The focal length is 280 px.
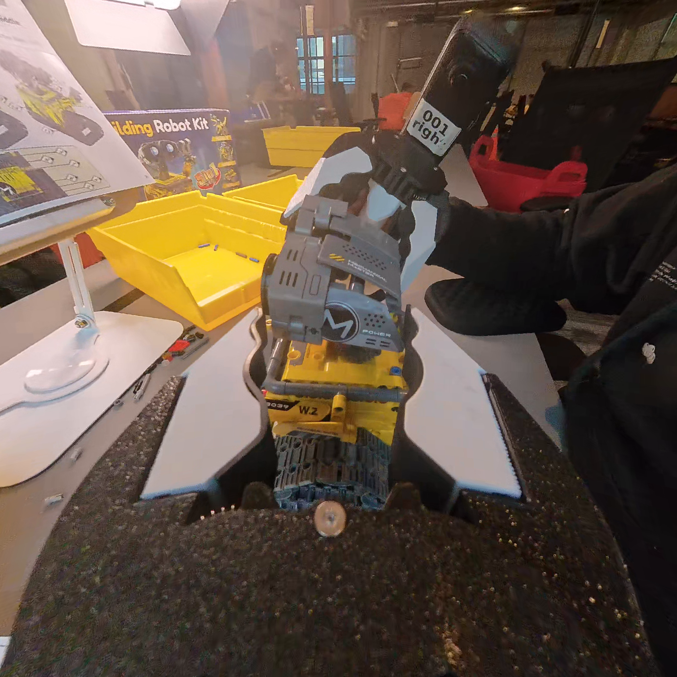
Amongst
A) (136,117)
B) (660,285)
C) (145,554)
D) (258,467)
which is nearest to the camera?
(145,554)

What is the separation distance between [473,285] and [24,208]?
0.496 metres

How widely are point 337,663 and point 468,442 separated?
0.161ft

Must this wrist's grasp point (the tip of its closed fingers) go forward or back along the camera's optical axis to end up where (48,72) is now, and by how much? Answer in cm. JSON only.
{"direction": "forward", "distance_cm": 11.6}

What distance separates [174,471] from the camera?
64 mm

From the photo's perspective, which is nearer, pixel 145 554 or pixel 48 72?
pixel 145 554

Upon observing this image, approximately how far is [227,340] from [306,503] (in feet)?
0.313

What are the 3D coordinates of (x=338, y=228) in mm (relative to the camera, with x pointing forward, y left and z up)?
(142, 0, 55)

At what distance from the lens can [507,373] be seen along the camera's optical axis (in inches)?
12.81

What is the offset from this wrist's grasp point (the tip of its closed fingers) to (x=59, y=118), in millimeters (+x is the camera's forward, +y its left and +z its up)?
(110, 258, 190)

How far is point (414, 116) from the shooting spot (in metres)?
0.232

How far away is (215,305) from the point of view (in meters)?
0.354

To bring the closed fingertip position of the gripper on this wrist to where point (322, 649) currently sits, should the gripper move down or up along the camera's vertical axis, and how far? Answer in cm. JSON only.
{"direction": "down", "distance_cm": 5.6}

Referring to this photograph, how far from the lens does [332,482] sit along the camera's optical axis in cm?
14.6

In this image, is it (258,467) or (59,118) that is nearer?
(258,467)

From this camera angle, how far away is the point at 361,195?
0.240 metres

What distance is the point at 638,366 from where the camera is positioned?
0.704 feet

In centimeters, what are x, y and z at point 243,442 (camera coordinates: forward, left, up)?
(7.0, 2.3, -2.6)

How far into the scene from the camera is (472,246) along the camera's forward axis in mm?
352

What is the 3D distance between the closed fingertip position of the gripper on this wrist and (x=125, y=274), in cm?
46.5

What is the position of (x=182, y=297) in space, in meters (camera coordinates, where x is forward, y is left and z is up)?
(0.349, 0.191, 0.051)

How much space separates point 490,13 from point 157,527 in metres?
6.579

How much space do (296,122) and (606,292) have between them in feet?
3.852

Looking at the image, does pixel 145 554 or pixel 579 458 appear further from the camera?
pixel 579 458

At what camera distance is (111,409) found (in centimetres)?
28.9

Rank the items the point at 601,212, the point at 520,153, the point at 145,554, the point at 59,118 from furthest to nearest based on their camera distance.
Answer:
the point at 520,153 > the point at 601,212 > the point at 59,118 > the point at 145,554

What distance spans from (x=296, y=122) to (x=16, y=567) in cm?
132.6
